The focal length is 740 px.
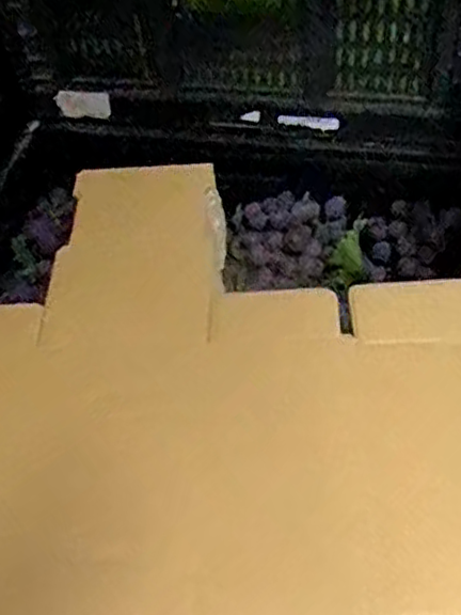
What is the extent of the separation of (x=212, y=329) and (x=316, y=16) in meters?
0.39

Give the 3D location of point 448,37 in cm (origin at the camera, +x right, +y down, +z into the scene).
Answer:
(22.6, -27.9, 75.5)

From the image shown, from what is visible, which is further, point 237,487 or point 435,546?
point 237,487

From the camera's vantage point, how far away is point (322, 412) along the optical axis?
1.813 feet

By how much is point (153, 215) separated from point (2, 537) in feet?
0.98

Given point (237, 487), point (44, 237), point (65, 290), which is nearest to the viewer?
point (237, 487)

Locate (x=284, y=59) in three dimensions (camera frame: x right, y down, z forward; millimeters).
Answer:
(61, -280, 824)

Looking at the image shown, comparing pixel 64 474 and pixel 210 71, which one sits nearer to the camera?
pixel 64 474

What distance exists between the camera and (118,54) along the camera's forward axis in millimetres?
886

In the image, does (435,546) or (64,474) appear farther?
(64,474)

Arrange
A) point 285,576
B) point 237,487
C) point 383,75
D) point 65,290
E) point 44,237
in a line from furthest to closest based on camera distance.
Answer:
point 44,237 → point 383,75 → point 65,290 → point 237,487 → point 285,576

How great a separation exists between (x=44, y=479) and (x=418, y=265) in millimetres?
502

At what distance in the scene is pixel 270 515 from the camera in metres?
0.51

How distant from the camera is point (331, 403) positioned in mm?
555

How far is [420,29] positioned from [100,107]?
395mm

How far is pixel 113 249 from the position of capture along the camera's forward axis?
0.64 m

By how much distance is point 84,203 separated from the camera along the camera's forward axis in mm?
667

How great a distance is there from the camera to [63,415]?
1.855ft

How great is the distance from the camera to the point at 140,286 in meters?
0.61

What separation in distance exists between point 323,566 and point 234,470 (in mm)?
95

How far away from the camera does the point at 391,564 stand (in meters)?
0.47

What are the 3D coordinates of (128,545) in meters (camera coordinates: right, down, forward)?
(-0.069, 0.160, 0.503)

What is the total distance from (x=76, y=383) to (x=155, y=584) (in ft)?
0.55
